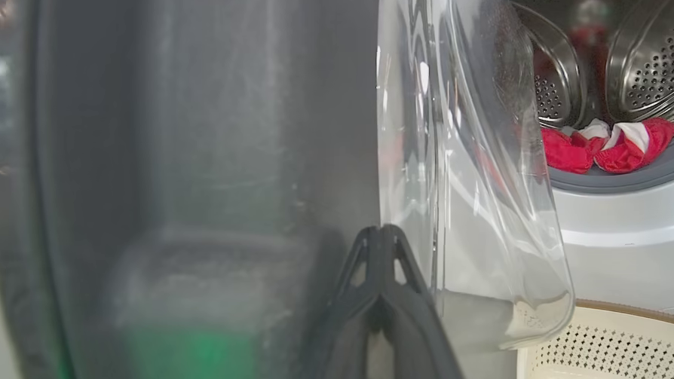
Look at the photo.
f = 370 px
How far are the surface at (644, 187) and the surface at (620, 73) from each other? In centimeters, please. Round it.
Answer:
29 cm
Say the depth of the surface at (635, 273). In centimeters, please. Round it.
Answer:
45 cm
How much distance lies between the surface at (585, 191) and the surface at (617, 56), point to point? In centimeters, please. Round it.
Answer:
31 cm
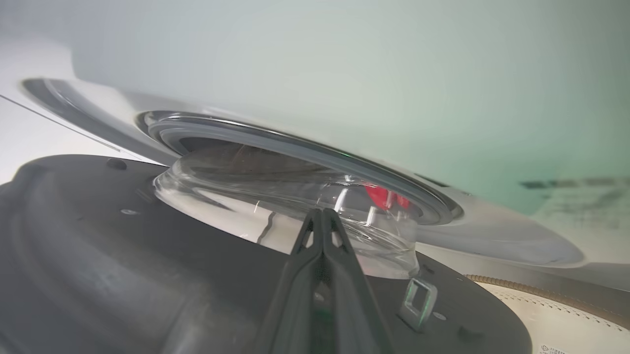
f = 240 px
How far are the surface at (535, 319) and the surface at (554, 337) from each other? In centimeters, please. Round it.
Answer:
3 cm
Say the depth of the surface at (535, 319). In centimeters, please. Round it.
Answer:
36 cm
